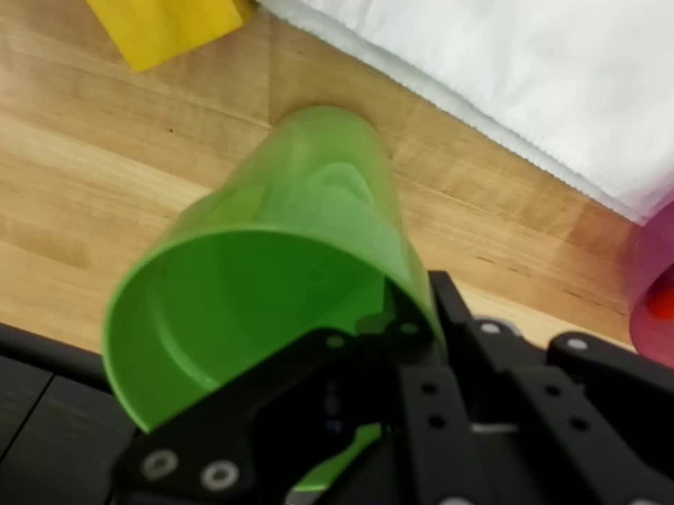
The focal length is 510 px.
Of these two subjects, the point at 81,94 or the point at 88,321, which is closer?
the point at 81,94

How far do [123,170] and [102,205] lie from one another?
0.110 ft

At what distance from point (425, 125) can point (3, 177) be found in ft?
0.804

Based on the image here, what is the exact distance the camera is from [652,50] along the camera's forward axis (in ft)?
0.721

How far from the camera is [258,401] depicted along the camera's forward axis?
0.097 meters

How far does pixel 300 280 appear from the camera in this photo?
0.220 meters

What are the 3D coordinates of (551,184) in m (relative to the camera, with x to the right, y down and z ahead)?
(0.109, -0.034, 0.264)

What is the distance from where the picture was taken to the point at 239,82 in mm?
246

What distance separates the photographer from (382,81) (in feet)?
0.782

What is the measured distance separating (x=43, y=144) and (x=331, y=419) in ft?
0.811

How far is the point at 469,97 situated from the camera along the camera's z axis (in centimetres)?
23.3

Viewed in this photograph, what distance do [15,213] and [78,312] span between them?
0.298 feet

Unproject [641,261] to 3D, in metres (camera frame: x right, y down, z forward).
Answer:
(0.149, 0.005, 0.254)

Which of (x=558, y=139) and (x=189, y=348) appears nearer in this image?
(x=189, y=348)

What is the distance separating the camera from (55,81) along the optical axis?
0.256 meters

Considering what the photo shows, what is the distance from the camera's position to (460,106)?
0.241 m

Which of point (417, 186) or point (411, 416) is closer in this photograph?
point (411, 416)
